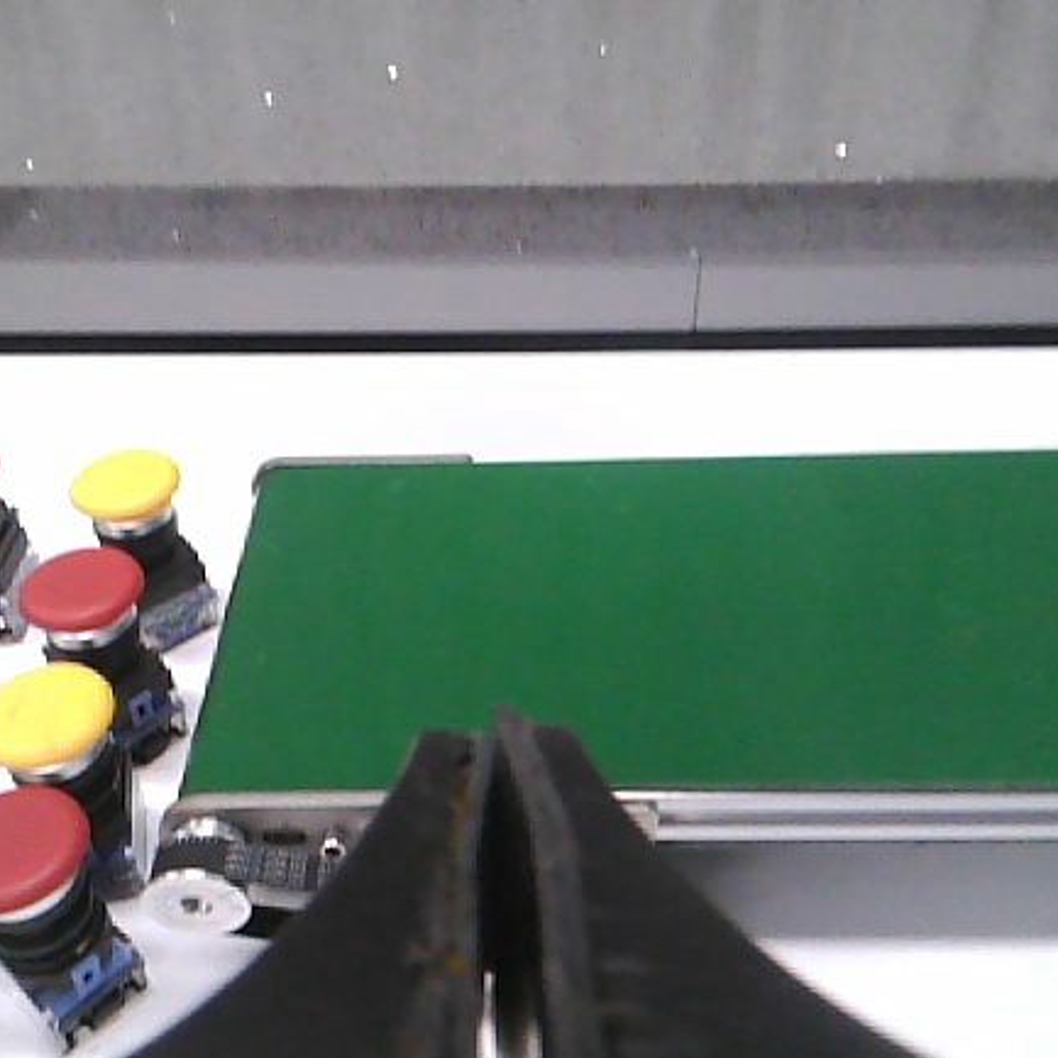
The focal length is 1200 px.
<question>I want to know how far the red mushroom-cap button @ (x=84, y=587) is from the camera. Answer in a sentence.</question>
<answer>The red mushroom-cap button @ (x=84, y=587) is at a depth of 38.5 cm.</answer>
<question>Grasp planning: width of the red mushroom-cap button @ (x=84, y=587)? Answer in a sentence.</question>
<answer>A gripper closing on the red mushroom-cap button @ (x=84, y=587) needs an opening of about 3.8 cm.</answer>
